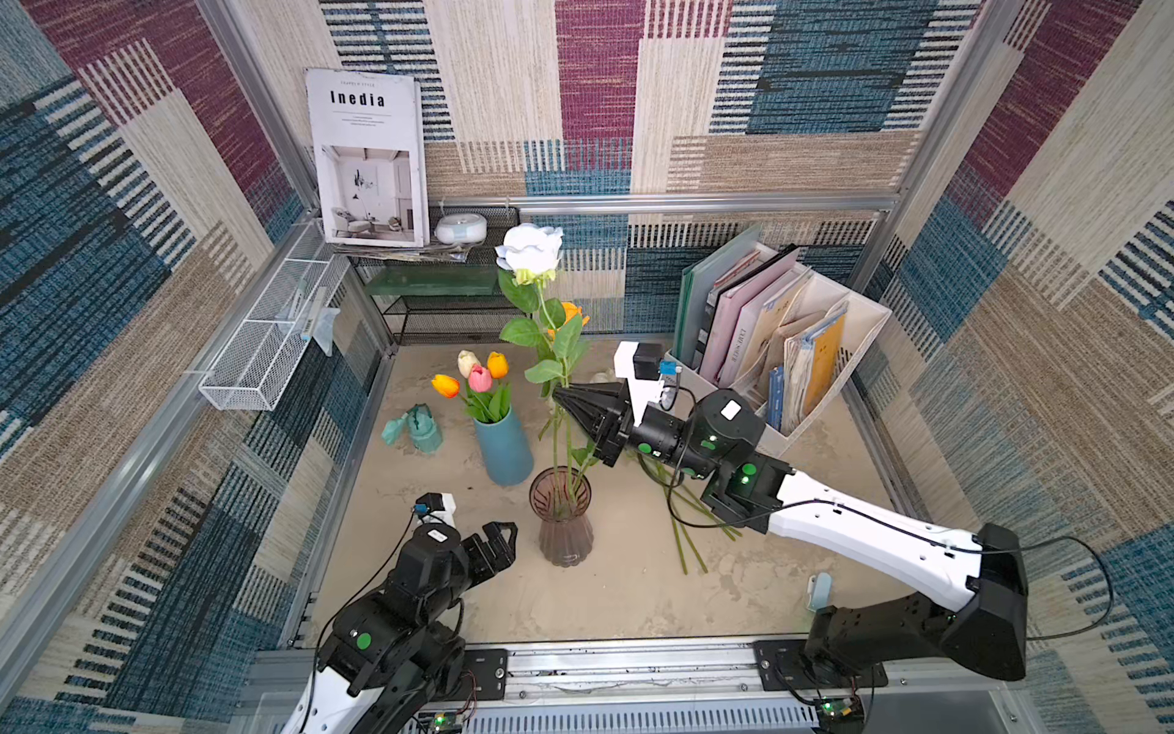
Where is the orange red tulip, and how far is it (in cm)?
(449, 386), 74.3 cm
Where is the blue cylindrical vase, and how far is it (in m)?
(502, 438), 0.813 m
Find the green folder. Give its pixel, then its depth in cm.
(686, 333), 101.0 cm
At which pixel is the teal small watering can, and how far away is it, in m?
(417, 426), 0.955 m
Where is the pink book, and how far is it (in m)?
(721, 334), 0.934 m
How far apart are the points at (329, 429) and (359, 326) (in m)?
0.278
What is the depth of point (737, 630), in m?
0.794
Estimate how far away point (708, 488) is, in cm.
52.8
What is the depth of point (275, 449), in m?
0.833
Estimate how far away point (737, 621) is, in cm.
80.3
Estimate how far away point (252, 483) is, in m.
0.774
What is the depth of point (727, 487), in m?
0.524
